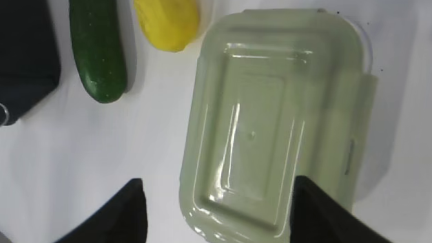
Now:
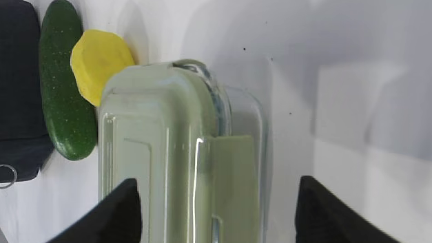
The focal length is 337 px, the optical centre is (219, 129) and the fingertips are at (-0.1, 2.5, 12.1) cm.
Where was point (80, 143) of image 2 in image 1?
[114, 86]
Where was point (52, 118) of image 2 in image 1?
[87, 55]
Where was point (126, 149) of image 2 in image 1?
[246, 82]
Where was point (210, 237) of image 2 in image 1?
[347, 155]
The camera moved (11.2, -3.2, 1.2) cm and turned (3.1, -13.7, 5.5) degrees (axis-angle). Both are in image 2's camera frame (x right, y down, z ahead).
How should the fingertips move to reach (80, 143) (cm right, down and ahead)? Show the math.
Match in image 1: (114, 86)
Lens distortion: small
Without the rotation = (114, 86) rotated by (-3.1, 13.7, -5.5) degrees = (195, 112)
Disparity in x = 195 − 80 = 115 px
Pixels from centre = 195 − 219 = -24 px
Depth = (focal length × move right − pixels from centre × move ahead) / disparity = (337 × 11.2 − (-24) × 1.2) / 115 = (3774.4 − (-28.8)) / 115 = 3803.2 / 115 = 33.1 cm
Right of the camera = (x − centre x) × depth / focal length = (80 − 219) × 33.1 / 337 = -13.7 cm
Down from the camera = (y − centre y) × depth / focal length = (143 − 129) × 33.1 / 337 = 1.4 cm
Offset = (right, down, depth) − fingertips = (-13.7, 1.4, 33.1) − (-0.1, 2.5, 12.1) = (-13.6, -1.1, 21.0) cm
Between the fingers? no
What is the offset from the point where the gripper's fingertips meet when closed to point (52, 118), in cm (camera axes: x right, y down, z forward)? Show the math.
Match in image 1: (87, 55)
Lens distortion: small
Without the rotation = (87, 55) rotated by (-3.1, 13.7, -5.5) degrees = (169, 86)
Disparity in x = 169 − 52 = 117 px
Pixels from centre = 169 − 219 = -50 px
Depth = (focal length × move right − pixels from centre × move ahead) / disparity = (337 × 11.2 − (-50) × 1.2) / 117 = (3774.4 − (-60)) / 117 = 3834.4 / 117 = 32.8 cm
Right of the camera = (x − centre x) × depth / focal length = (52 − 219) × 32.8 / 337 = -16.3 cm
Down from the camera = (y − centre y) × depth / focal length = (118 − 129) × 32.8 / 337 = -1.1 cm
Offset = (right, down, depth) − fingertips = (-16.3, -1.1, 32.8) − (-0.1, 2.5, 12.1) = (-16.2, -3.6, 20.7) cm
Between the fingers? no
